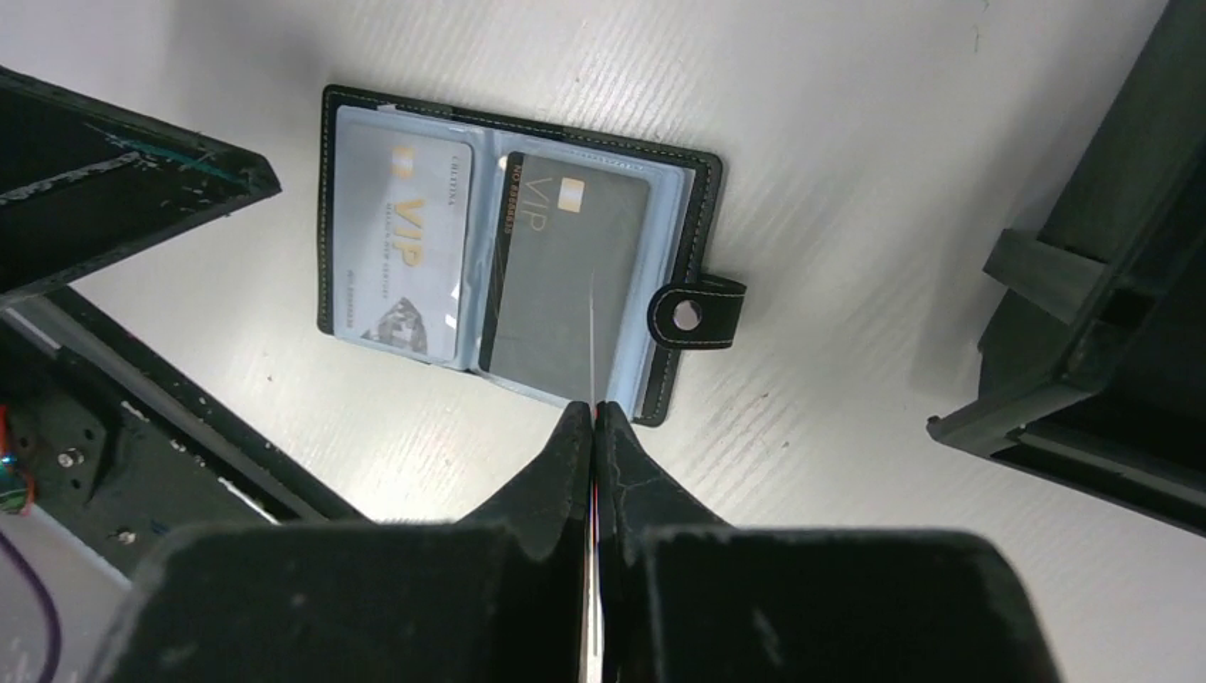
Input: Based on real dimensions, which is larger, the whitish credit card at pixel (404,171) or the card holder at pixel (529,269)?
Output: the card holder
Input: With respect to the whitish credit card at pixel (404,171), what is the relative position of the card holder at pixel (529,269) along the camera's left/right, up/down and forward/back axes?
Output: right 48 mm; down 38 mm; back 4 mm
